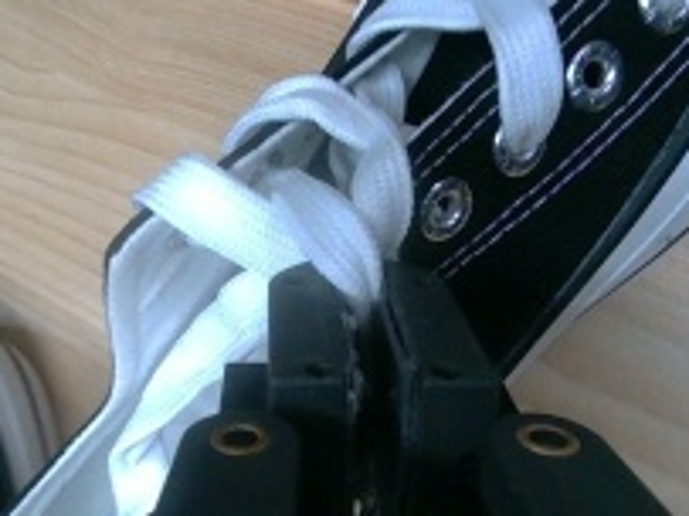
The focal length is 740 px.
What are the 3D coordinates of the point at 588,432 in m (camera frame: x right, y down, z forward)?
(0.024, 0.017, 0.075)

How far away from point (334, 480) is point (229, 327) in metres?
0.042

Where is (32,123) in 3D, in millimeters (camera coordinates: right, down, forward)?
(-109, -47, 251)

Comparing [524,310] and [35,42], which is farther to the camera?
[35,42]

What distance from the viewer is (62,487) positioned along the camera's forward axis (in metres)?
0.128

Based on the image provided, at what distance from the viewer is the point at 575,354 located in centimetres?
19.8

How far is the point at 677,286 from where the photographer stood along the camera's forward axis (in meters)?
0.199

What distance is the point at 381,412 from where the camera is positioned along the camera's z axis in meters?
0.088

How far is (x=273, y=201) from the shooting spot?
107mm

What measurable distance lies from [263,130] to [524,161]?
0.132ft

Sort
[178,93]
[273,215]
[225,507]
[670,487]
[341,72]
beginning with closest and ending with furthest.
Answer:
[225,507], [273,215], [341,72], [670,487], [178,93]

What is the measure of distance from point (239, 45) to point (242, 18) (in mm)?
10

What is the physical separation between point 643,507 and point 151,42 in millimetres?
229

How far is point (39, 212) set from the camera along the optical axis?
241 mm

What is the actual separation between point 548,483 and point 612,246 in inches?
2.03

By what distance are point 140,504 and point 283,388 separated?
59 mm

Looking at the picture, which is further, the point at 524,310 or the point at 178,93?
the point at 178,93

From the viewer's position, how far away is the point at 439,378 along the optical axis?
7.9 centimetres

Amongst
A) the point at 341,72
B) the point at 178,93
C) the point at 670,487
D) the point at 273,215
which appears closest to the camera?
the point at 273,215

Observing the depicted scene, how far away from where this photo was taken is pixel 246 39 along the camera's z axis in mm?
244

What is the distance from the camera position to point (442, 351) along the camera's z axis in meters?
0.082

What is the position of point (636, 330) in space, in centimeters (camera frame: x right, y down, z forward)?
(7.5, 1.9, 19.7)

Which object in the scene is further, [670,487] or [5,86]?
[5,86]
